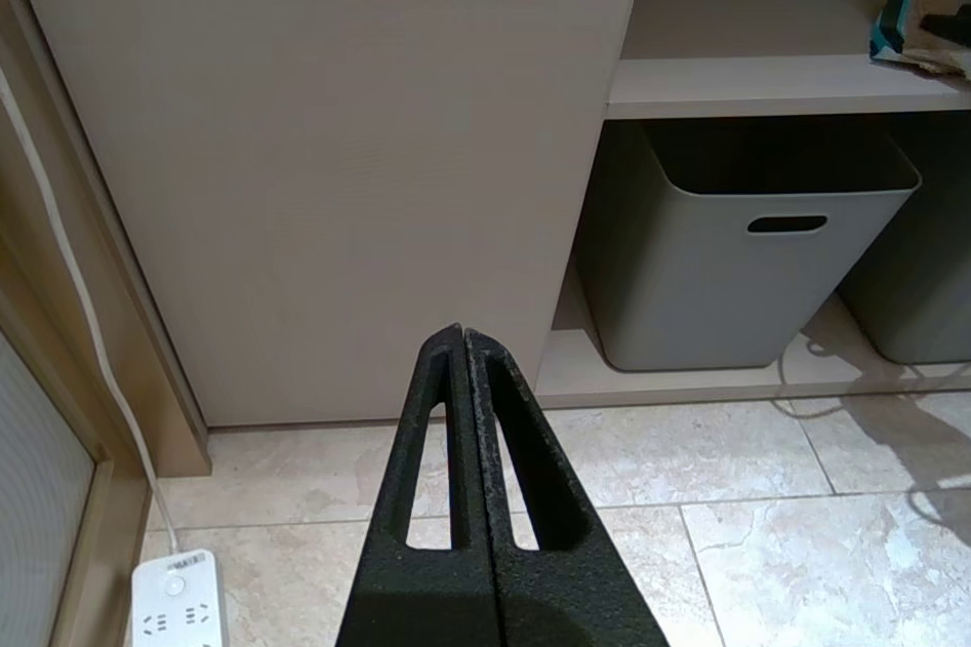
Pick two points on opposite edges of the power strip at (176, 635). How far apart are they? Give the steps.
Actual span ≈ 9.5 cm
Edges: (132, 636), (225, 635)
Span in the image = √((225 - 132)² + (636 - 635)²) = 93 px
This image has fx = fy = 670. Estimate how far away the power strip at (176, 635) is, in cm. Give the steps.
Depth = focal length · actual span / span in the image = 670 · 9.5 / 93 = 68.4 cm
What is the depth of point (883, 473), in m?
0.822
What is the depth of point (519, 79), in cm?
49.2
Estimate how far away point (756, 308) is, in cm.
76.3
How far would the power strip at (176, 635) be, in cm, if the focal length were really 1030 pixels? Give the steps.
Depth = focal length · actual span / span in the image = 1030 · 9.5 / 93 = 105.2 cm
